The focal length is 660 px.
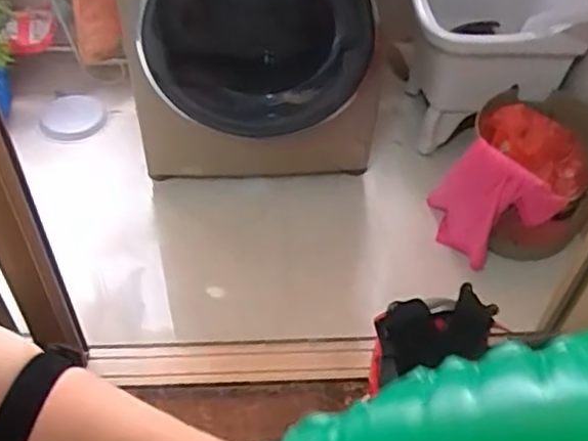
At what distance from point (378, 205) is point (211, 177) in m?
0.551

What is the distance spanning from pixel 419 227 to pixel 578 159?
0.544 metres

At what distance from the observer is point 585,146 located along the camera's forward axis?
167.2 centimetres

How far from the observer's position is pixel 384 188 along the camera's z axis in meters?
2.065

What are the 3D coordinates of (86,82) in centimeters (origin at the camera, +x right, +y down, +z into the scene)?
(-67.5, -45.0, 215.1)

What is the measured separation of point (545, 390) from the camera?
229 millimetres

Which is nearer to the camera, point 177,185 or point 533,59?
point 533,59

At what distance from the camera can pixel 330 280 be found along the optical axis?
2259 millimetres

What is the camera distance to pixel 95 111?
215.1cm

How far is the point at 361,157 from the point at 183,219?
594mm

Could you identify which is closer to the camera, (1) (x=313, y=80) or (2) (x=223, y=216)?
(1) (x=313, y=80)

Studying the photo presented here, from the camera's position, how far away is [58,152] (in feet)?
6.907

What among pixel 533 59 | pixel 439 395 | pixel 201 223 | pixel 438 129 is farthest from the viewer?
pixel 201 223

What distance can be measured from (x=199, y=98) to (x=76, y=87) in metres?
0.612

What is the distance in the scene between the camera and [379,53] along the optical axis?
1.932 m

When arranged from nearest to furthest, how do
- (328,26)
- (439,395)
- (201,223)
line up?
(439,395), (328,26), (201,223)

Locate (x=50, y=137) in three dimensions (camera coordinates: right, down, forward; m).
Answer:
(-0.781, -0.266, 2.121)

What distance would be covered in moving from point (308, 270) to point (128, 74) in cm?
85.3

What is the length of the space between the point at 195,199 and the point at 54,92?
0.634 meters

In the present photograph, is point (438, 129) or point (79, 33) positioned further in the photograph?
point (79, 33)

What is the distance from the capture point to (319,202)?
6.473 feet

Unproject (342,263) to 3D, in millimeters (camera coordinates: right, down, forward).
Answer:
(161, 142, 2195)

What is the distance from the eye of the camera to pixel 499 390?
0.765 feet
